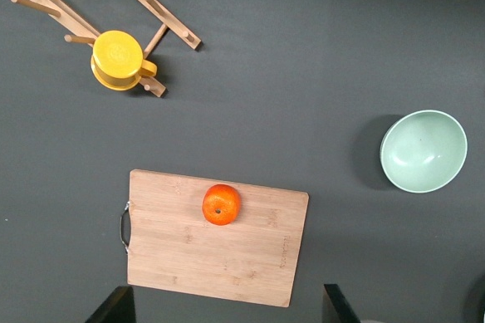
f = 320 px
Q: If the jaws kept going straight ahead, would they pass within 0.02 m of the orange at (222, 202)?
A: no
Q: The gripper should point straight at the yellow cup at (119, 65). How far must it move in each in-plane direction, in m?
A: left 0.178 / up 0.207
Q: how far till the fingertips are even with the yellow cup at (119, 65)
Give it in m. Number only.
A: 0.313
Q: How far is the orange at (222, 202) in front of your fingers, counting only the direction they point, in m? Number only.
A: 0.372
